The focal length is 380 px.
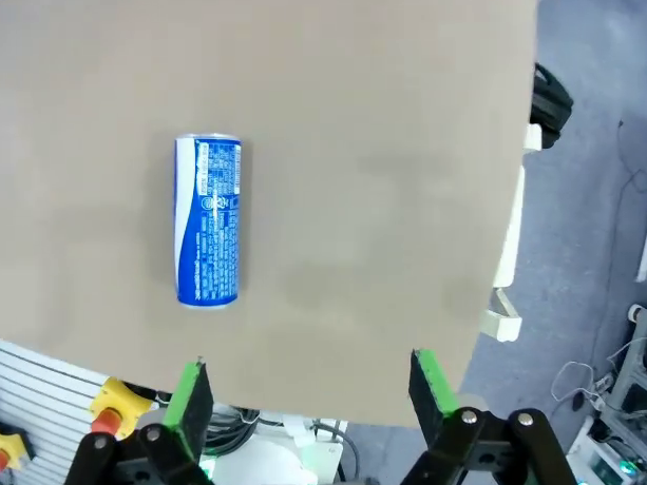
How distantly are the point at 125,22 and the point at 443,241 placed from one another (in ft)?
1.196

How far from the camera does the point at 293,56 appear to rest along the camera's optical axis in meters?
0.300

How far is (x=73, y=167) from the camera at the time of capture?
0.984 ft

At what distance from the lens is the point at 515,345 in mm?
1368

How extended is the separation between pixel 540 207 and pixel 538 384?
790mm

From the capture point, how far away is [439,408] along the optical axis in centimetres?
10.4

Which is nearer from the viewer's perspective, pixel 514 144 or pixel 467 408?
pixel 467 408

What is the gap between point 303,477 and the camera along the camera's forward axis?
19.42 inches

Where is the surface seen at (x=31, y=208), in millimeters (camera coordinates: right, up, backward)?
(-294, 36, -302)

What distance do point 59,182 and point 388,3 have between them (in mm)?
351

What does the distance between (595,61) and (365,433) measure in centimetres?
183.7

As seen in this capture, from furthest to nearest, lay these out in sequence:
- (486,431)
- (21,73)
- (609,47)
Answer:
(609,47) → (21,73) → (486,431)

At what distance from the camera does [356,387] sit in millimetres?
359

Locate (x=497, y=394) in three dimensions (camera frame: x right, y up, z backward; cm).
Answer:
(74.2, -64.3, -141.0)

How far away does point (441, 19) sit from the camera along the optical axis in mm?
301

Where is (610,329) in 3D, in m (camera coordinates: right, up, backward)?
(1.368, -0.404, -1.410)

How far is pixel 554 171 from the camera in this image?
1247mm

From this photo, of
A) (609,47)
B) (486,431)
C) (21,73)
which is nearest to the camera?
(486,431)

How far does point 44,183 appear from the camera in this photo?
299 mm

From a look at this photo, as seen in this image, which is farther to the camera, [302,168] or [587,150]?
[587,150]

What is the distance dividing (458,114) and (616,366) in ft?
6.391

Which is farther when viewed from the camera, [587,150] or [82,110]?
[587,150]

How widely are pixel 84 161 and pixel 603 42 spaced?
185.7cm
